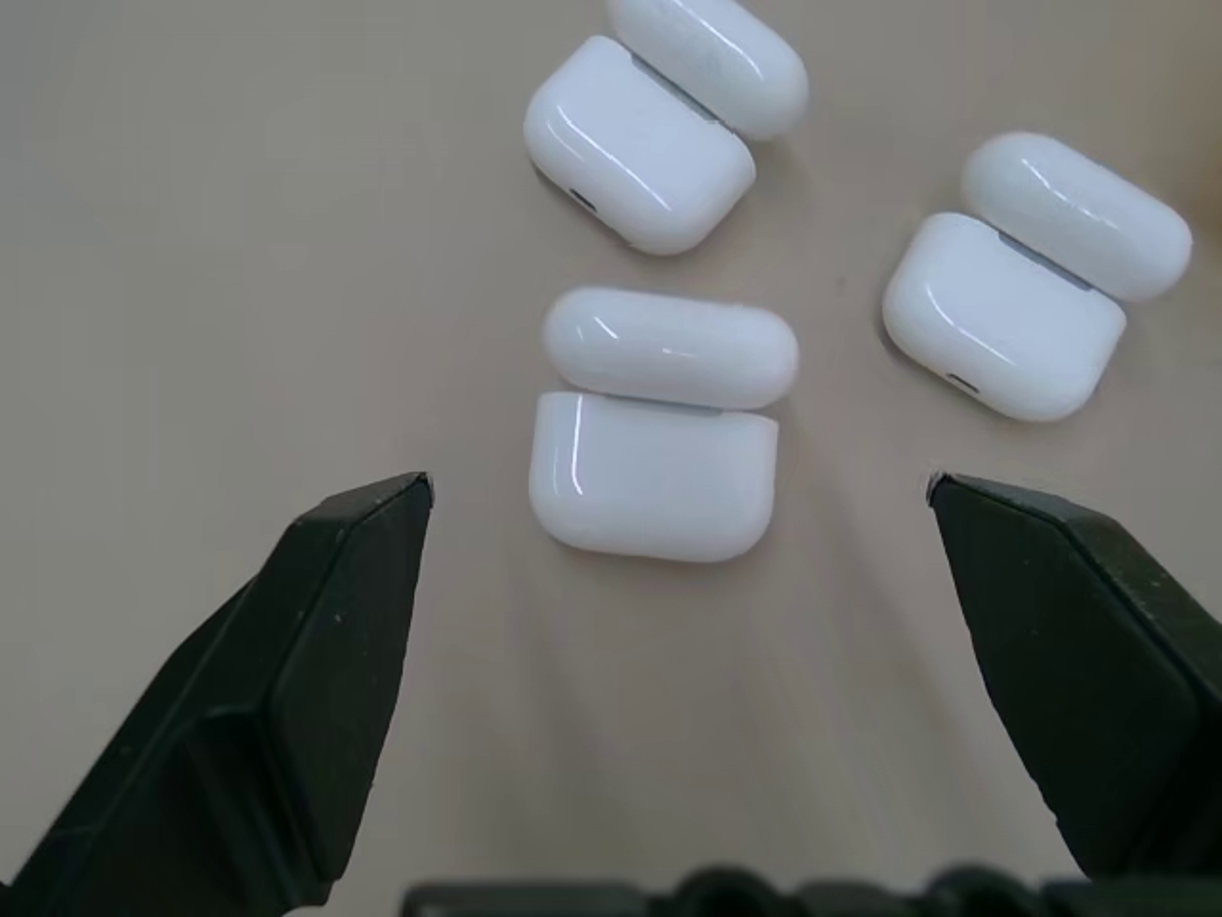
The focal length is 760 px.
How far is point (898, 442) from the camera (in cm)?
15.7
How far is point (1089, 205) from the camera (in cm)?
14.3
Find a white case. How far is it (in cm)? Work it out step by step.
Position in the image: (995, 306)
Endpoints: (956, 384), (1108, 171)
Span in the image = sqrt((1108 - 956)^2 + (384 - 171)^2) = 262 px
Physical span: about 5.0 cm
Distance from the camera = focal length * physical span / span in the image = 760 * 5.0 / 262 = 14.5 cm
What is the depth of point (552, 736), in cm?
13.6
